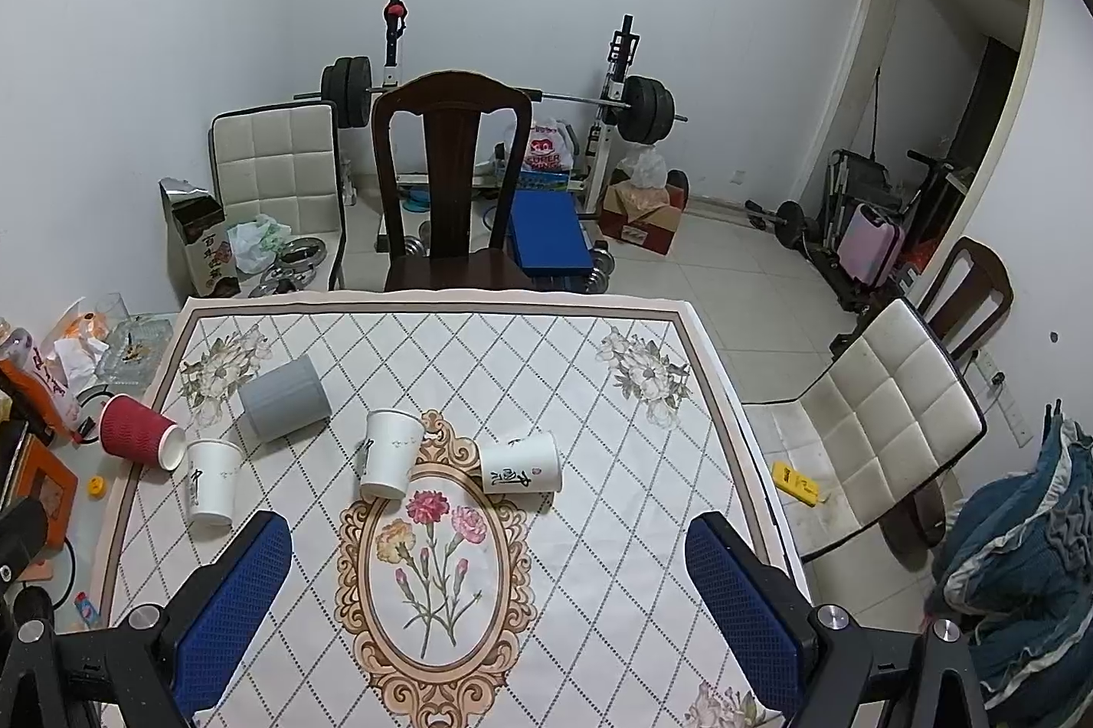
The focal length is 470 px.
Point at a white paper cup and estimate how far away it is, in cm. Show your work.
Position in the image: (396, 435)
Opposite edges: (387, 499), (397, 409)
Span in pixels = √((397 - 387)² + (499 - 409)²) = 91 px
Actual span ≈ 10.0 cm
Depth = focal length × actual span / span in pixels = 470 × 10.0 / 91 = 51.6 cm
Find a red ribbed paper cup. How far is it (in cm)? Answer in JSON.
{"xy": [132, 432], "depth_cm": 46.3}
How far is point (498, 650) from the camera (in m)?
0.426
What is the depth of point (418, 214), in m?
2.217
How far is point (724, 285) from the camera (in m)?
2.081
